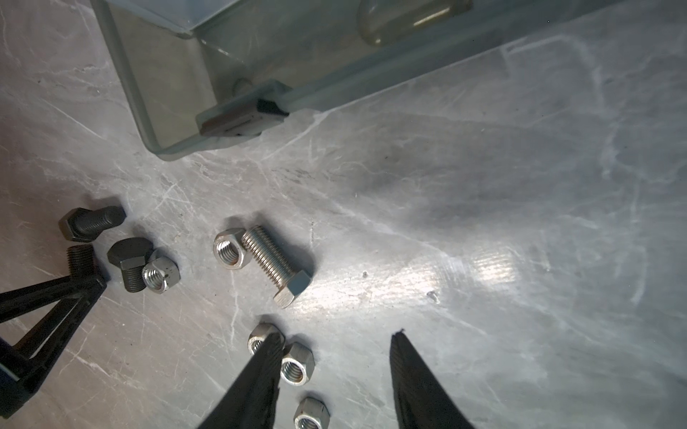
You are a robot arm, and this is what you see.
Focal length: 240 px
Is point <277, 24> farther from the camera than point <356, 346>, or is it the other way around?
Point <356, 346>
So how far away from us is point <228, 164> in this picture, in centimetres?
16 centimetres
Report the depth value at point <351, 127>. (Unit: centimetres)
13 centimetres
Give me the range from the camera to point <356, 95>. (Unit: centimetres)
13 centimetres
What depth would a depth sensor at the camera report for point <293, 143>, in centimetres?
14 centimetres
